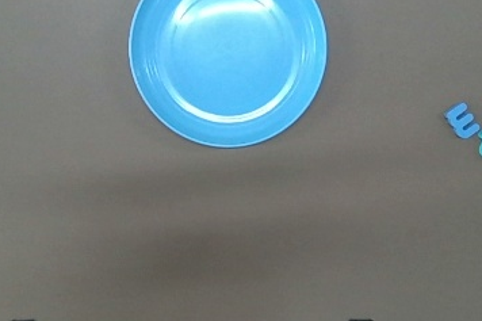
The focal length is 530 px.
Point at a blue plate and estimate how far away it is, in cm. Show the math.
Pixel: (228, 31)
Opposite edges: (129, 47), (325, 47)
Size in the image = 325 − 129 = 196 px
True size ≈ 19.6 cm
Depth = focal length × true size ÷ size in the image = 530 × 19.6 ÷ 196 = 53.0 cm
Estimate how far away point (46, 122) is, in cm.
55.5
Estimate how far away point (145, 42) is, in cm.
52.7
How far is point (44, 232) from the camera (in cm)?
57.4
